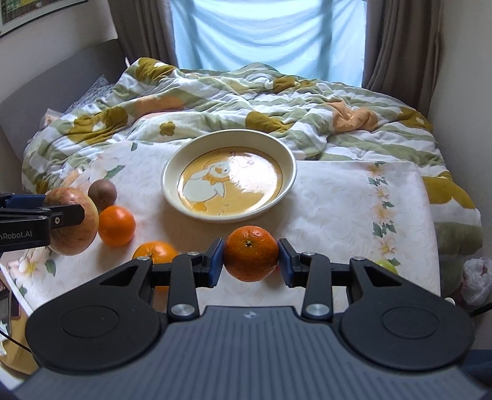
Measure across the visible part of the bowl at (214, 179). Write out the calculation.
Actual size ~ 19.1 cm
Edges: (161, 184), (296, 167)
Apparent size = sqrt((296 - 161)**2 + (184 - 167)**2) = 136 px
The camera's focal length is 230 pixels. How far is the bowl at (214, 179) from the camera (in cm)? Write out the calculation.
Depth = focal length * actual size / apparent size = 230 * 19.1 / 136 = 32.3 cm
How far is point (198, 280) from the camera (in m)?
0.093
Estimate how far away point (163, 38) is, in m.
1.224
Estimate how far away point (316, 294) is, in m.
0.066
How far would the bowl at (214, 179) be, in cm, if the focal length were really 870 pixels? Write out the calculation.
Depth = focal length * actual size / apparent size = 870 * 19.1 / 136 = 122.2 cm
